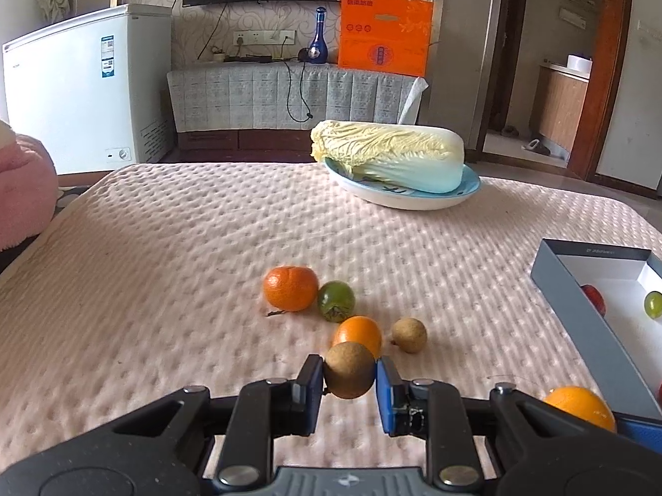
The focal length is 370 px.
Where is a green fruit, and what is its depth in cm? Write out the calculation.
Pixel: (336, 302)
Opposite edges: (336, 281), (336, 323)
Size in the image = 323 - 281 = 42 px
Real size: about 2.9 cm
Distance = focal length * real size / size in the image = 370 * 2.9 / 42 = 25.5 cm
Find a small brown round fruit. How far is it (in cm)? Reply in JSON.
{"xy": [350, 376], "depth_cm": 13.0}
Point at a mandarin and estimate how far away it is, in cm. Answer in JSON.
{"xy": [291, 288], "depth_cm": 25.3}
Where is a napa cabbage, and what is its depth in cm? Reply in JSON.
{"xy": [391, 154], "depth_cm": 42.4}
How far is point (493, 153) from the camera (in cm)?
228.6
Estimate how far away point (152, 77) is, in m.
1.431
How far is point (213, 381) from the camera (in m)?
0.211
